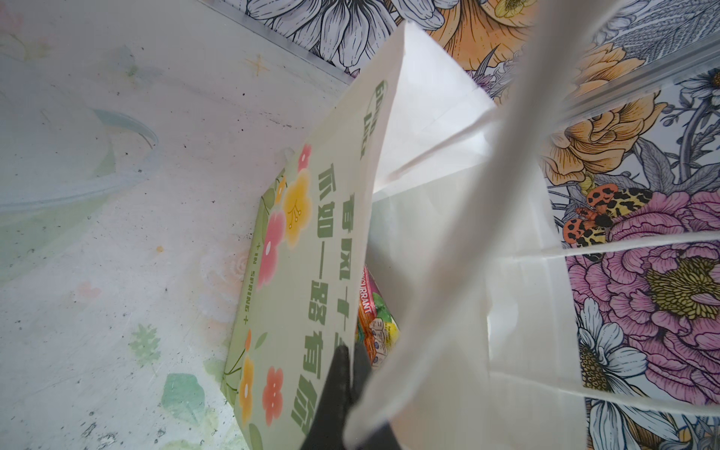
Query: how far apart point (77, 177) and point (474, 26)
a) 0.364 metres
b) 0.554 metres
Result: b
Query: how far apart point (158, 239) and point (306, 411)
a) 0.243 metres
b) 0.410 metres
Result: a
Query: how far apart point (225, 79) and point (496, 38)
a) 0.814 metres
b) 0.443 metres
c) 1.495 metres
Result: b
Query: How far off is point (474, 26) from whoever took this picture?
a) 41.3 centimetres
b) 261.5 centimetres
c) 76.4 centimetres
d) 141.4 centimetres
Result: a
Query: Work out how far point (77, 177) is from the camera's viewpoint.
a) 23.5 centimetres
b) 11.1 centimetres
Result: a
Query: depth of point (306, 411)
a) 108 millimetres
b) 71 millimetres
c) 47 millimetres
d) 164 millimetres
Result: a
